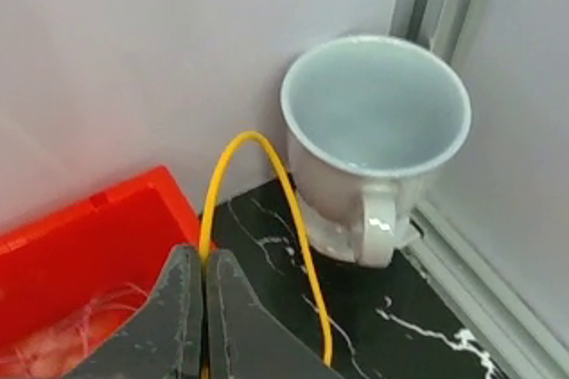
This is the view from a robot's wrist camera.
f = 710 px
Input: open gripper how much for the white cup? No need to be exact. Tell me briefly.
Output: The white cup is approximately 7 centimeters in width.
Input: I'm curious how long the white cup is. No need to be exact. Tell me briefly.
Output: The longest visible dimension of the white cup is 11 centimeters.
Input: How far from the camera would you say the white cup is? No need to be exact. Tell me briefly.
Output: The range from the camera to the white cup is 35 centimeters.
